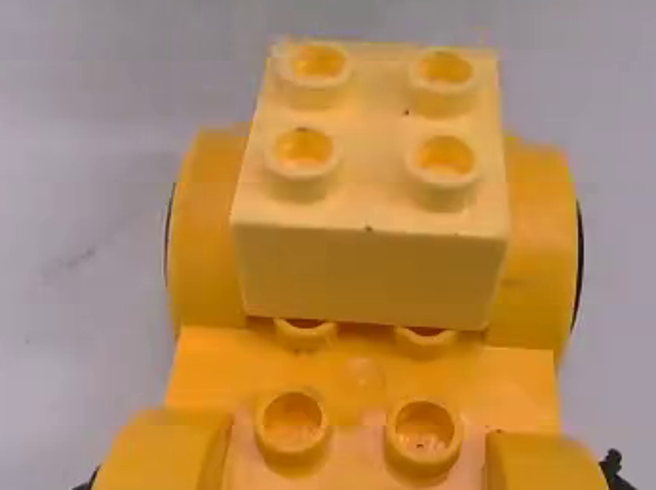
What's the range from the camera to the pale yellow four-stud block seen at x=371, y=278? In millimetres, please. Roughly 90mm from the viewpoint.
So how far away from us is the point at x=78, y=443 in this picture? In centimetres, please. 11.5cm, roughly.
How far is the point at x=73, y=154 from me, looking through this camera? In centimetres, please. Its depth is about 15.1cm.
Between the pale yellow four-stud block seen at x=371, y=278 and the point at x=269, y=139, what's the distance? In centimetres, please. They're about 2.1cm apart.
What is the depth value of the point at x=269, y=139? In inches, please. That's 3.6in.
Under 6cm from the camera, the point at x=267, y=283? No.
